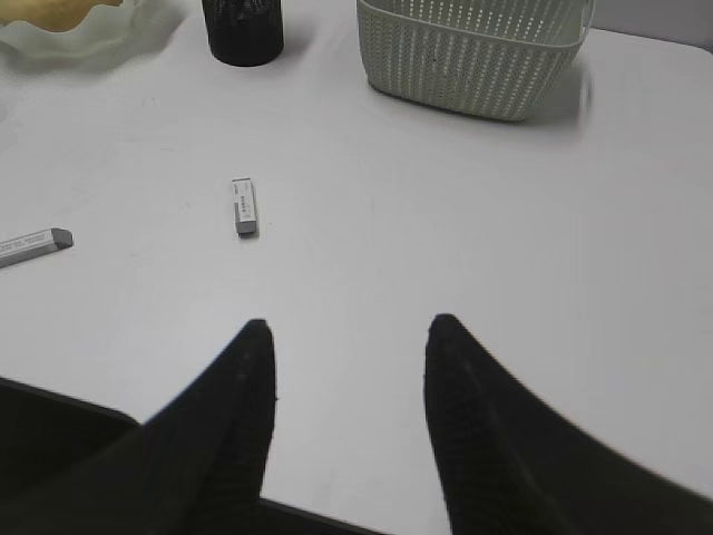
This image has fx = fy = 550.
Seen from the camera, the point at [592, 182] lies at a depth of 46.3 cm.
The depth of the point at [652, 461] is 32.4 cm.
Between the point at [484, 220] and the point at [280, 506], the more distant from the lens is the point at [484, 220].
